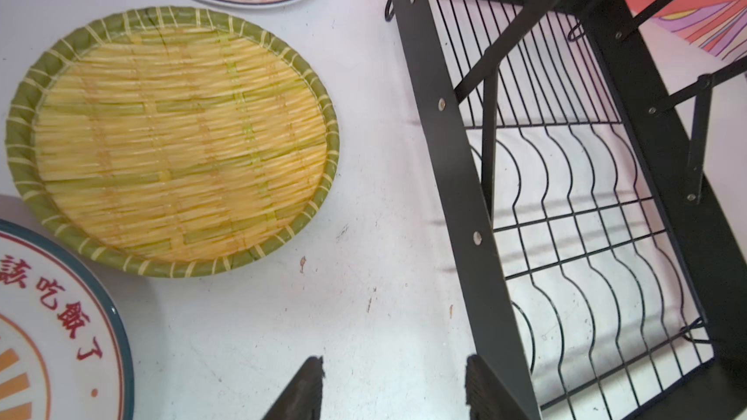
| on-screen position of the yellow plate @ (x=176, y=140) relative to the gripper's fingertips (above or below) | above |
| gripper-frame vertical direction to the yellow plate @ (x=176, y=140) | up |
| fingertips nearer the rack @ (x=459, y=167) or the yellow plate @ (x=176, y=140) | rack |
